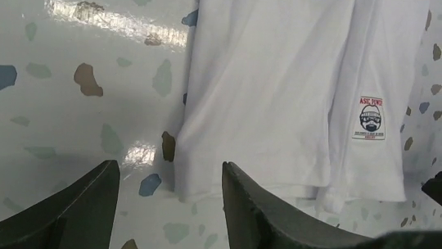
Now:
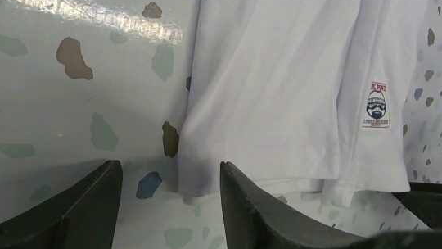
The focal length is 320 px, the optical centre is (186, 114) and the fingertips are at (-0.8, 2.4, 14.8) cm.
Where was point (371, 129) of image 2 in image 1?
[365, 141]
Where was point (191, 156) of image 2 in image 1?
[186, 162]
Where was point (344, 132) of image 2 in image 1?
[334, 143]
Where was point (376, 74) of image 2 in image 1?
[369, 89]
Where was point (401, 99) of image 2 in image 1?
[399, 113]
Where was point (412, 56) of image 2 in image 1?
[409, 72]
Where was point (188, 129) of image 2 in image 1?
[183, 137]
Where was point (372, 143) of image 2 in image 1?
[366, 154]
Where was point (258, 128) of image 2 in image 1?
[249, 138]
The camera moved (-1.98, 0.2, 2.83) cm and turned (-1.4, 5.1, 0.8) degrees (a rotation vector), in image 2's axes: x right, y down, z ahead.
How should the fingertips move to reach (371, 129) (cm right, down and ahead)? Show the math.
Same point in image 1: (365, 141)
Lens distortion: small
With the camera's turn undone = (365, 141) rotated by (1.4, -5.1, -0.8) degrees = (329, 130)
Shift in x = 329 − 371 = -42 px
Pixels from centre = 329 − 186 = 143 px
Depth = (focal length × move right − pixels from centre × move ahead) ÷ shift = (320 × (-1.98) − 143 × 2.83) ÷ (-42) = (-633.6 − 404.69) ÷ (-42) = -1038.29 ÷ (-42) = 24.7 cm
Right of the camera = (x − centre x) × depth ÷ focal length = (371 − 186) × 24.7 ÷ 320 = 14.3 cm
Down from the camera = (y − centre y) × depth ÷ focal length = (129 − 114) × 24.7 ÷ 320 = 1.2 cm
From the fingertips = (right, down, depth) − fingertips = (14.3, 1.2, 24.7) − (-0.8, 2.4, 14.8) = (15.1, -1.2, 9.9) cm
Would closing now pinch that exact spot? no
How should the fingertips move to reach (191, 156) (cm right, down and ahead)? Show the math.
Same point in image 1: (186, 162)
Lens distortion: small
With the camera's turn undone = (186, 162) rotated by (1.4, -5.1, -0.8) degrees = (158, 154)
Shift in x = 158 − 191 = -33 px
Pixels from centre = 158 − 186 = -28 px
Depth = (focal length × move right − pixels from centre × move ahead) ÷ shift = (320 × (-1.98) − (-28) × 2.83) ÷ (-33) = (-633.6 − (-79.24)) ÷ (-33) = -554.36 ÷ (-33) = 16.8 cm
Right of the camera = (x − centre x) × depth ÷ focal length = (191 − 186) × 16.8 ÷ 320 = 0.3 cm
Down from the camera = (y − centre y) × depth ÷ focal length = (156 − 114) × 16.8 ÷ 320 = 2.2 cm
From the fingertips = (right, down, depth) − fingertips = (0.3, 2.2, 16.8) − (-0.8, 2.4, 14.8) = (1.1, -0.2, 2.0) cm
Would closing now pinch that exact spot? maybe
